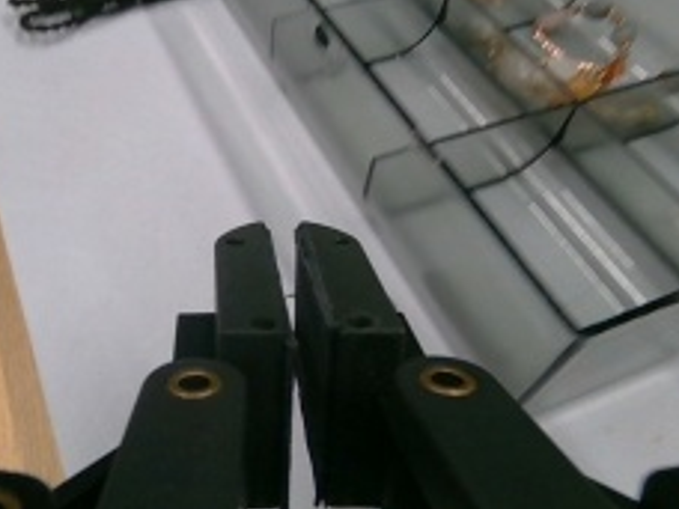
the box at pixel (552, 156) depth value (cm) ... 19.6
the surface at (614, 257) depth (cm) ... 18.0
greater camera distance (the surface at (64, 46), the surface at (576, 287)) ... surface at (64, 46)
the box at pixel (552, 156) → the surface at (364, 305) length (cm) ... 13.9
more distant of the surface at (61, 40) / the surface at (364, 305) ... surface at (61, 40)
